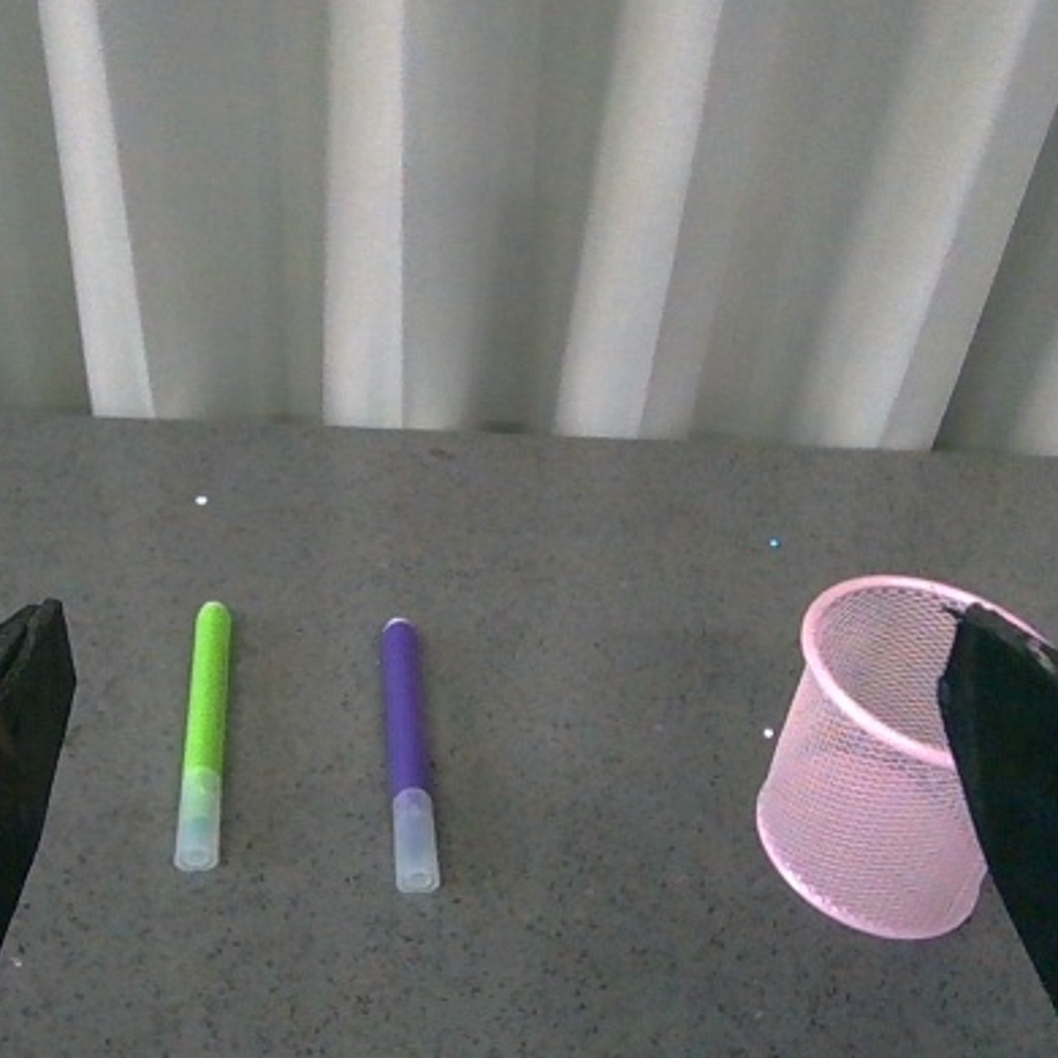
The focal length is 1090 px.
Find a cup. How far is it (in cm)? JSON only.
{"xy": [866, 763], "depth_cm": 34.4}
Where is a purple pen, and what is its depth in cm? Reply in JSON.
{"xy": [405, 752], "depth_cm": 43.7}
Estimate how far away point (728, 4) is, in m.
0.524
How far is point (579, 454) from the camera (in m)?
0.658
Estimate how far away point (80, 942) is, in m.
0.372
